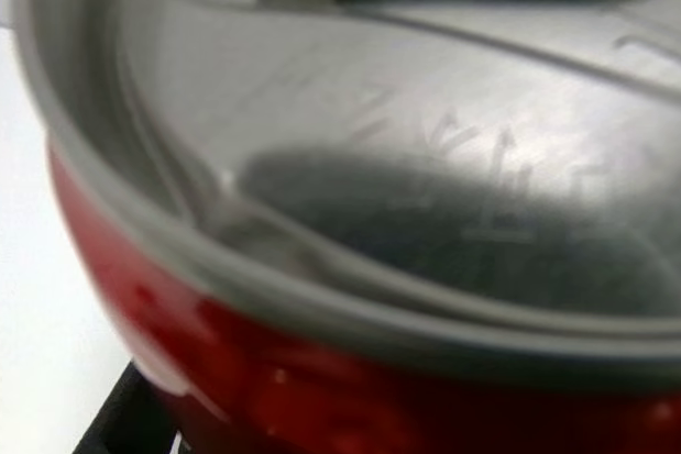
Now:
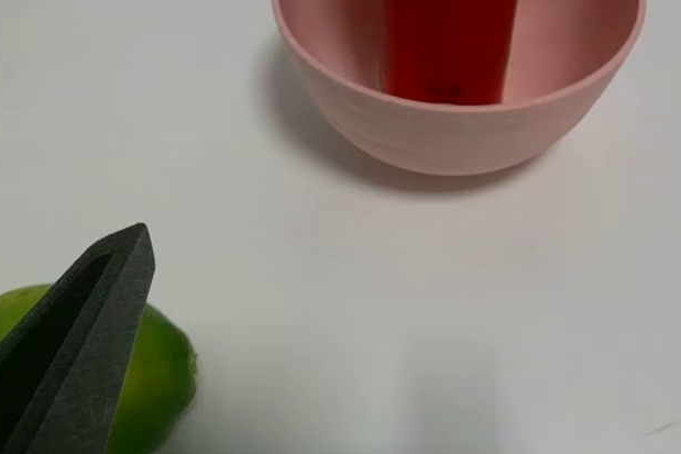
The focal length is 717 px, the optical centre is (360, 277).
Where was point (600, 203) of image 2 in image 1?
out of view
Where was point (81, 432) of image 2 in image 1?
on the gripper
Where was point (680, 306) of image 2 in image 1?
out of view
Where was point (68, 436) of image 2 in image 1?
on the gripper
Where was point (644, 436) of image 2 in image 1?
out of view
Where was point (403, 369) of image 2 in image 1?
out of view
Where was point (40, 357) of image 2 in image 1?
on the gripper
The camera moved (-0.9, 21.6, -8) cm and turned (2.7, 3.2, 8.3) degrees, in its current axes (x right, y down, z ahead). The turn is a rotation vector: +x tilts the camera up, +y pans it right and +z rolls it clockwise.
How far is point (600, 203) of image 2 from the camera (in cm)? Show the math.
In image 1: out of view, so can't triangulate
Estimated depth ~ 32.1 cm
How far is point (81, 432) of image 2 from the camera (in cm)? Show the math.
In image 1: it moves with the camera, so can't triangulate
Estimated depth ~ 9.0 cm
